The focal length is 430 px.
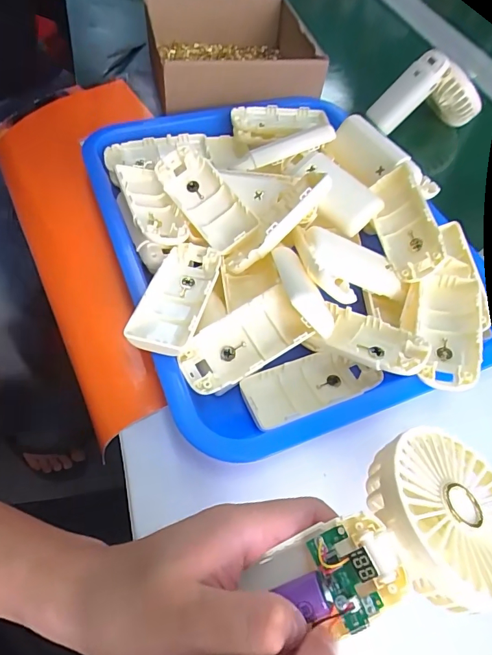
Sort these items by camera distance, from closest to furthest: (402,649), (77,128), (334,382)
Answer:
(402,649) → (334,382) → (77,128)

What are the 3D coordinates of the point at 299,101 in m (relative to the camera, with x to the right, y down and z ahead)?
(0.064, -0.269, 0.516)

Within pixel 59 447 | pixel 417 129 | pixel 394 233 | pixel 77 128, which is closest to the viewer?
pixel 394 233

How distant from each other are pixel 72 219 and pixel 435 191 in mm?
349

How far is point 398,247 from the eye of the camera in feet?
1.247

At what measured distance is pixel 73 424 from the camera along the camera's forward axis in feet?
2.890

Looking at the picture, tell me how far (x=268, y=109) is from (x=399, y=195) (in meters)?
0.192

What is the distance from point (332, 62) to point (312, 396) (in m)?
2.062

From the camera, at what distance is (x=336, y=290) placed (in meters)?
0.317

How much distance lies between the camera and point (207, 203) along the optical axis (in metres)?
0.379

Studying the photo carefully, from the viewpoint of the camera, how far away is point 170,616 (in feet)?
0.589

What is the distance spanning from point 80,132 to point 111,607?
1.664ft

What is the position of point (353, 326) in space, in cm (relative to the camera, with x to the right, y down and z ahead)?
(8.4, 0.0, 34.0)

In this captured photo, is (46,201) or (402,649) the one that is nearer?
(402,649)

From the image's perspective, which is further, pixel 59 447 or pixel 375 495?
pixel 59 447

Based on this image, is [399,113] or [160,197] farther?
[399,113]

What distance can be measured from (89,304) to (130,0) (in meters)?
0.656

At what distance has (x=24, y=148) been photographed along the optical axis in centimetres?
52.3

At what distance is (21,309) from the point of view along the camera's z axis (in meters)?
0.640

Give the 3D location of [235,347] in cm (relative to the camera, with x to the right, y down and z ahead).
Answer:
(-0.8, 1.5, 32.2)

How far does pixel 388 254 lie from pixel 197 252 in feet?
0.543

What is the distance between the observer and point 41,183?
48.9cm

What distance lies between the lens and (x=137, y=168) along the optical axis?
1.335 ft
